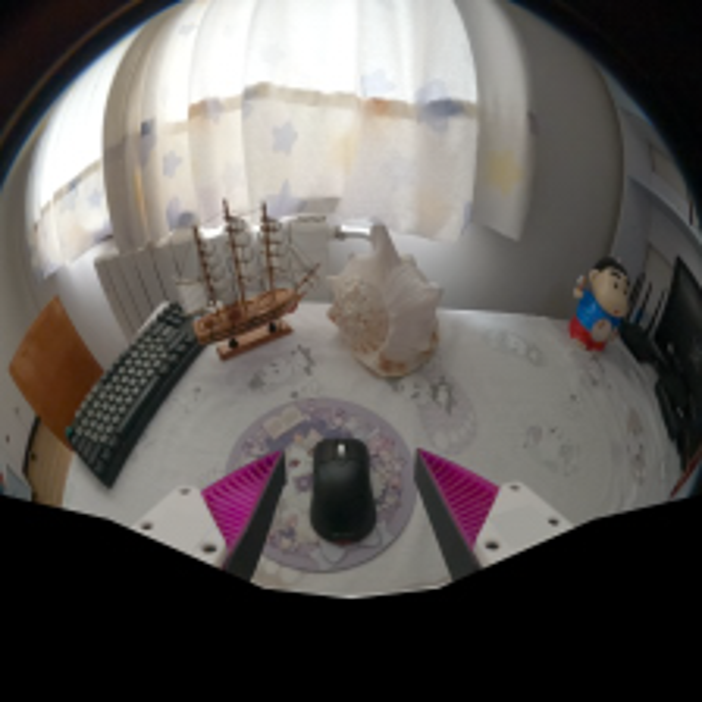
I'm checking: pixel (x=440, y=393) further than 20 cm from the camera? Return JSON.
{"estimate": true}
